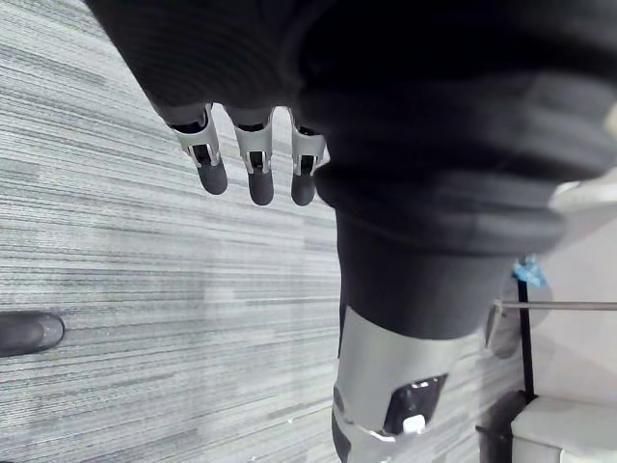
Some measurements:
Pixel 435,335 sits 74 millimetres from the camera.
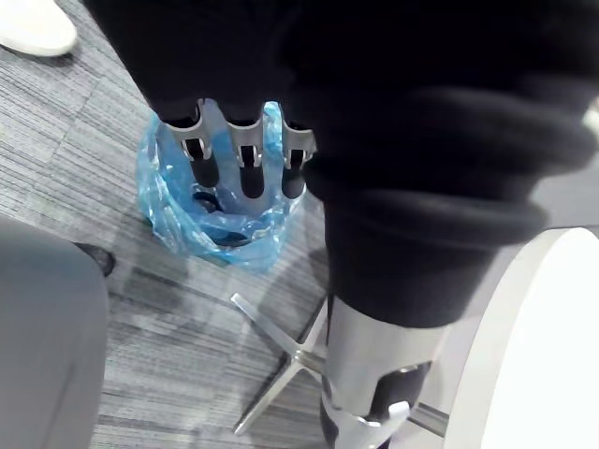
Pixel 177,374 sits 574 millimetres from the camera.
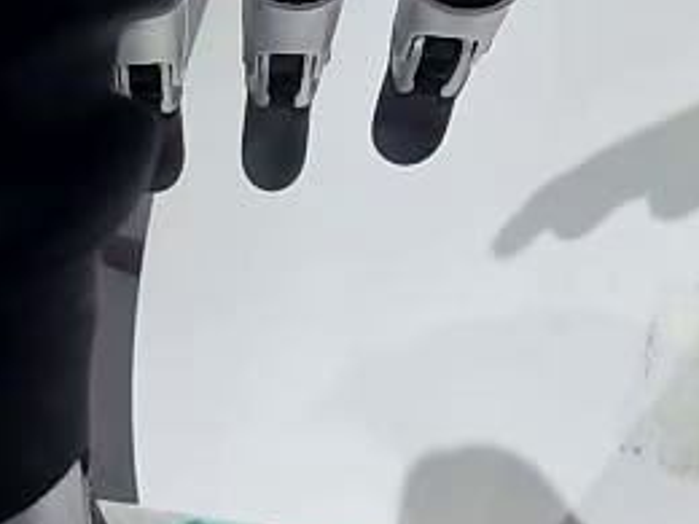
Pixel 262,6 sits 149 millimetres from the camera.
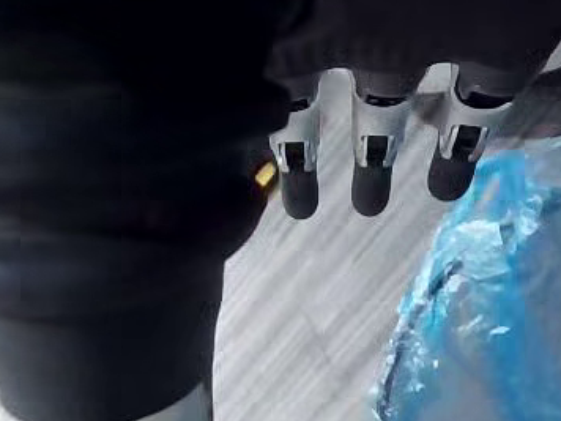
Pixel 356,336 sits 723 millimetres from the camera.
